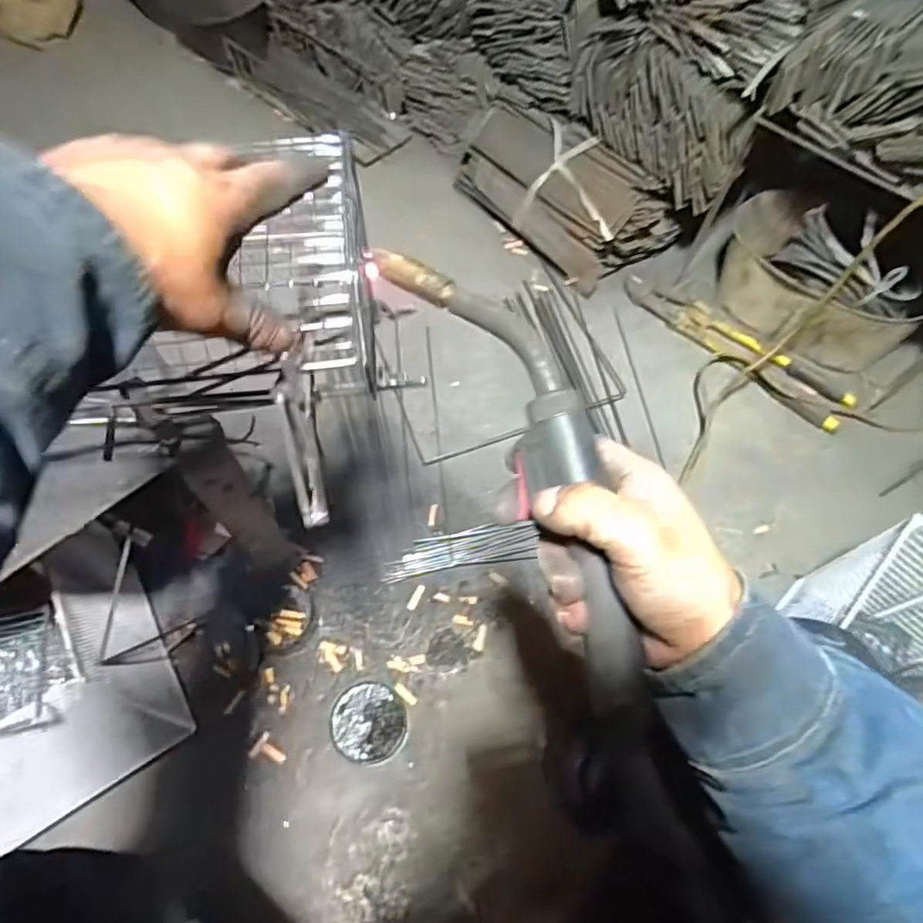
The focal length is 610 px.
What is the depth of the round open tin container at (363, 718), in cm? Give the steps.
Opposite edges: (368, 680), (368, 765)
Real size ≈ 10.7 cm
Size in the image = 765 − 680 = 85 px
Distance from the camera = focal length × real size ÷ size in the image = 610 × 10.7 ÷ 85 = 76.8 cm
